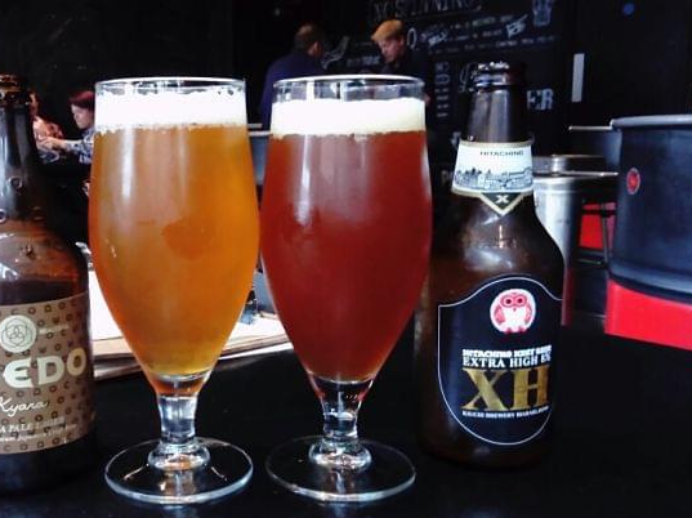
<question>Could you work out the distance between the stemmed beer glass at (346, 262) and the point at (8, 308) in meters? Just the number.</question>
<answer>0.157</answer>
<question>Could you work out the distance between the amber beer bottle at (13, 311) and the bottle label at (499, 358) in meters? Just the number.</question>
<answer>0.225</answer>
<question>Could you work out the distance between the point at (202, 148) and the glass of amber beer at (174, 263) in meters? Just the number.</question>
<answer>0.056</answer>
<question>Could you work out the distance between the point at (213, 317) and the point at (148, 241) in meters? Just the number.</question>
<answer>0.050</answer>
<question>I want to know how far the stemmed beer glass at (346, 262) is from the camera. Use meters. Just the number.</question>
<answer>0.591</answer>
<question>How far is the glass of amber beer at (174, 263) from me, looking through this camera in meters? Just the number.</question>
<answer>0.586</answer>
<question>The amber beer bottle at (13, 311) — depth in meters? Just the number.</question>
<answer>0.565</answer>
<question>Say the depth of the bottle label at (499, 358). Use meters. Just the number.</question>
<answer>0.589</answer>
